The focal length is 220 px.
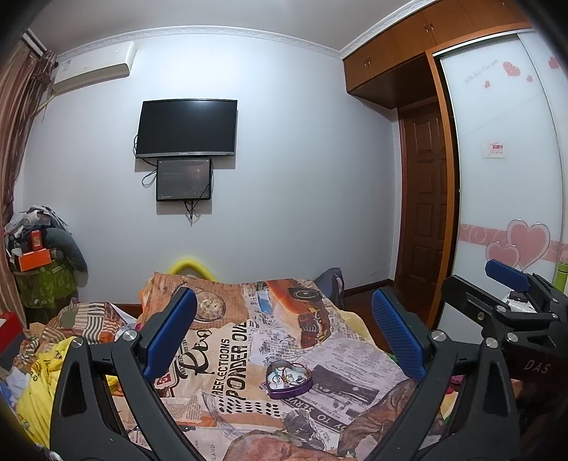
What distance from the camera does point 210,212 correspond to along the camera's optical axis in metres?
1.52

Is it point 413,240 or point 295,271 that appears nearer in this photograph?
point 295,271

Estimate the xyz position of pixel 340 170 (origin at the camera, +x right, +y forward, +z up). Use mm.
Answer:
(497, 1865, 522)

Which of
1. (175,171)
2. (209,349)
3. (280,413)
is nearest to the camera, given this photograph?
(280,413)

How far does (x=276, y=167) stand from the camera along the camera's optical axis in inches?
65.18

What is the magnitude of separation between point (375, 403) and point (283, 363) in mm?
227

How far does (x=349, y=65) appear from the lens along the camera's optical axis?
1.67 metres

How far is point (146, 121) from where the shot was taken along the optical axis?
1186 mm

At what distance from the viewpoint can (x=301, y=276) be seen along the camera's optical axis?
72.76 inches

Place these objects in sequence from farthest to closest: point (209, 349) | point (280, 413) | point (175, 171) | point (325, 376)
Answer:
point (175, 171) → point (209, 349) → point (325, 376) → point (280, 413)

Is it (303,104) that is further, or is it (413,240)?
(413,240)

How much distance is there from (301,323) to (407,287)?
185.0cm

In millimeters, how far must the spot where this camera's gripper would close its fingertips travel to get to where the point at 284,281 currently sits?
940

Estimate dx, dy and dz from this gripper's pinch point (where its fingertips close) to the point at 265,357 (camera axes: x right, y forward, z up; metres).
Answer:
(-0.047, 0.334, -0.281)

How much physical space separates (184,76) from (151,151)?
0.69m

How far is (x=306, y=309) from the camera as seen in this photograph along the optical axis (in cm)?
82.4

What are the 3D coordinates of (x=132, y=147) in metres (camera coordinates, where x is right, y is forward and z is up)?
(-1.115, 1.237, 0.592)

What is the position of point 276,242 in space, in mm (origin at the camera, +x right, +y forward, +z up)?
(-68, 1723, -108)

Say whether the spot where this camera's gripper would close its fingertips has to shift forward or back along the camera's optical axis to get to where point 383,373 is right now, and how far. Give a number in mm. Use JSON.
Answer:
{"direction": "forward", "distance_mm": 258}

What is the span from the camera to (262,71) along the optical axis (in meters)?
1.50

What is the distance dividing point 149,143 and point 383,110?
2.30 m

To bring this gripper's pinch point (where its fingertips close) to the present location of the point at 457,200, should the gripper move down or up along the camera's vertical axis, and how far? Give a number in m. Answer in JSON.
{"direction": "up", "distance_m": 0.195}

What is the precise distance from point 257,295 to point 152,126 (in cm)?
132.7

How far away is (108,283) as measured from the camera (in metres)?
1.26

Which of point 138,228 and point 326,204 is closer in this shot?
point 138,228

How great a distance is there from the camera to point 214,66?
53.44 inches

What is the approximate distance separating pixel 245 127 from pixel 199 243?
3.107ft
